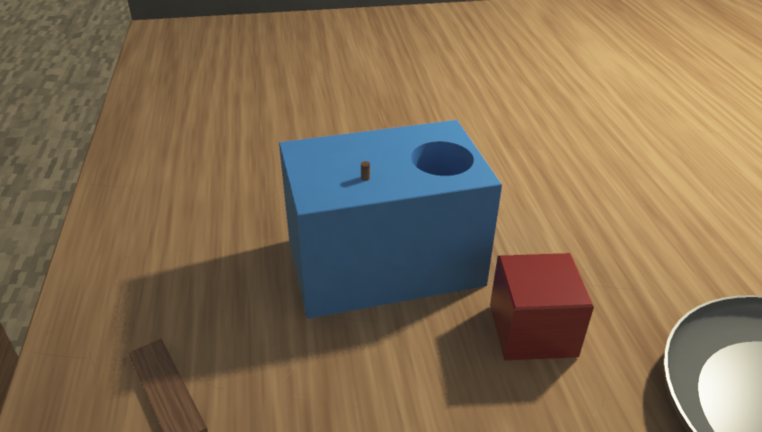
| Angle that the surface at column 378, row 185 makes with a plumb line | 90 deg |
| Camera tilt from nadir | 52 deg |
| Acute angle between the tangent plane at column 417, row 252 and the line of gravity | 0 deg |
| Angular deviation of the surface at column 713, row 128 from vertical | 90 deg |
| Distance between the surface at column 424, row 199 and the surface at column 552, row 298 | 8 centimeters |
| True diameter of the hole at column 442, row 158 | 4 centimeters |
